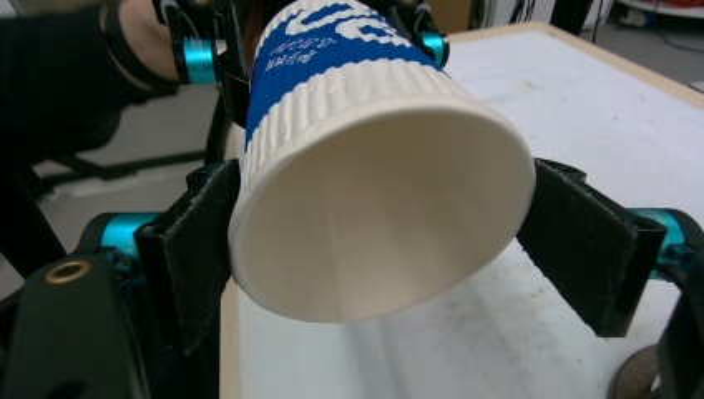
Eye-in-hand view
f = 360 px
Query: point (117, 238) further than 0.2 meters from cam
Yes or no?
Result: no
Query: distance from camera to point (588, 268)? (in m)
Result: 0.078 meters
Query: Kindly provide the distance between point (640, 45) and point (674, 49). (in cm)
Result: 17.1 centimeters
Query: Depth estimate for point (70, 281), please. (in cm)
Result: 6.0 centimeters
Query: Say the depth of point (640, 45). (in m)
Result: 2.237 meters
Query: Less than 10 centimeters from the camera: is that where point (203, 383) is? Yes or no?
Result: no
